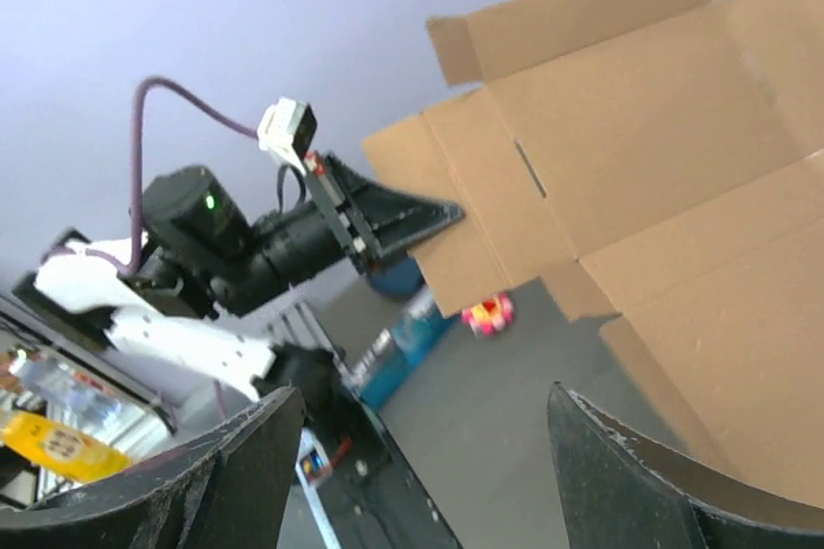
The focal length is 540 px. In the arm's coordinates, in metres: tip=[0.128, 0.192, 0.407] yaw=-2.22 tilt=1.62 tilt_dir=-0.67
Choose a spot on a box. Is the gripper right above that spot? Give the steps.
Box: at (659, 154)
Spot straight below the gripper: below the picture
Error right in the picture ≈ 0.123 m
Error up in the picture ≈ 0.312 m
Picture right, in the arm's axes = (cos(yaw), sin(yaw)) = (cos(-2.22), sin(-2.22)) = (-0.605, -0.797)
Picture up, in the arm's axes = (-sin(yaw), cos(yaw)) = (0.797, -0.605)
Move = error right · picture right + error up · picture up = 0.123 · (-0.605, -0.797) + 0.312 · (0.797, -0.605) = (0.174, -0.287) m
Goal = tip + move = (0.128, 0.192) + (0.174, -0.287) = (0.302, -0.095) m
Length of the move = √(0.174² + (-0.287)²) = 0.336 m
Lined up (within 0.02 m)? 0.336 ≥ 0.02, so no
